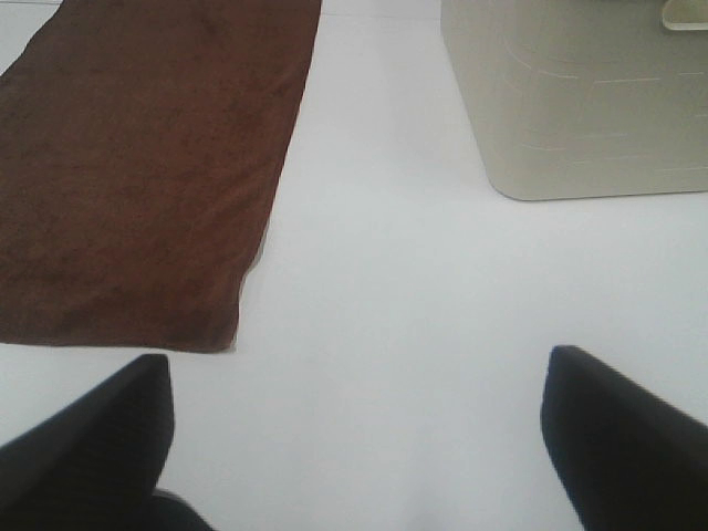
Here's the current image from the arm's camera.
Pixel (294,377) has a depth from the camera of 36.4 cm.
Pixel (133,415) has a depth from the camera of 10.0 cm.
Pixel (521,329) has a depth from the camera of 38.7 cm.
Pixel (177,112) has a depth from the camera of 50.0 cm.
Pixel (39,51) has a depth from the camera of 55.4 cm.
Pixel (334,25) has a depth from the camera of 61.2 cm.
